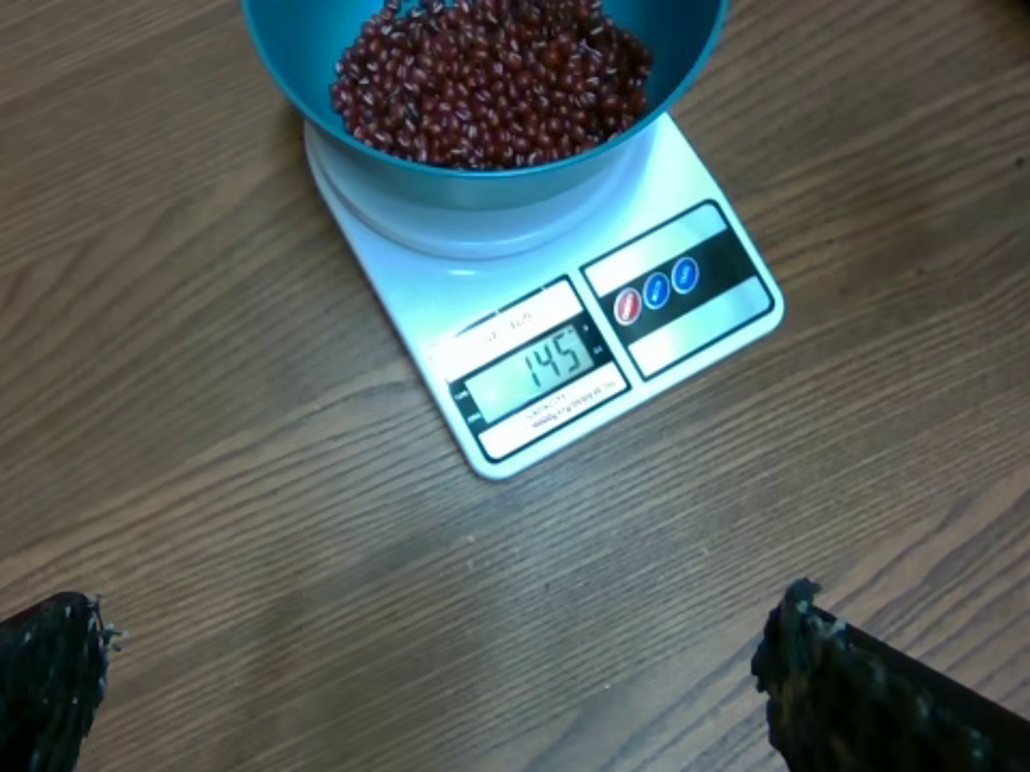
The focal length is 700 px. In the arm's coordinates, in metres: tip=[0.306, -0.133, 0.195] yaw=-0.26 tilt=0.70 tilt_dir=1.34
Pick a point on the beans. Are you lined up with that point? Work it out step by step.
Beans: pixel (483, 78)
Spot straight below the gripper: (451, 583)
Error right in the picture ≈ 0.012 m
Error up in the picture ≈ 0.193 m
Picture right, in the arm's axes = (cos(yaw), sin(yaw)) = (cos(-0.26), sin(-0.26)) = (0.966, -0.257)
Picture up, in the arm's axes = (-sin(yaw), cos(yaw)) = (0.257, 0.966)
Move = error right × picture right + error up × picture up = 0.012 × (0.966, -0.257) + 0.193 × (0.257, 0.966) = (0.061, 0.183) m
Goal = tip + move = (0.306, -0.133) + (0.061, 0.183) = (0.367, 0.050) m
Length of the move = √(0.061² + 0.183²) = 0.193 m
Lined up (within 0.02 m)? 0.193 ≥ 0.02, so no
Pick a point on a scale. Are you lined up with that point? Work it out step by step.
Scale: pixel (421, 301)
Spot straight below the gripper: (451, 583)
Error right in the picture ≈ -0.013 m
Error up in the picture ≈ 0.116 m
Picture right, in the arm's axes = (cos(yaw), sin(yaw)) = (cos(-0.26), sin(-0.26)) = (0.966, -0.257)
Picture up, in the arm's axes = (-sin(yaw), cos(yaw)) = (0.257, 0.966)
Move = error right × picture right + error up × picture up = -0.013 × (0.966, -0.257) + 0.116 × (0.257, 0.966) = (0.017, 0.115) m
Goal = tip + move = (0.306, -0.133) + (0.017, 0.115) = (0.323, -0.018) m
Length of the move = √(0.017² + 0.115²) = 0.116 m
Lined up (within 0.02 m)? 0.116 ≥ 0.02, so no
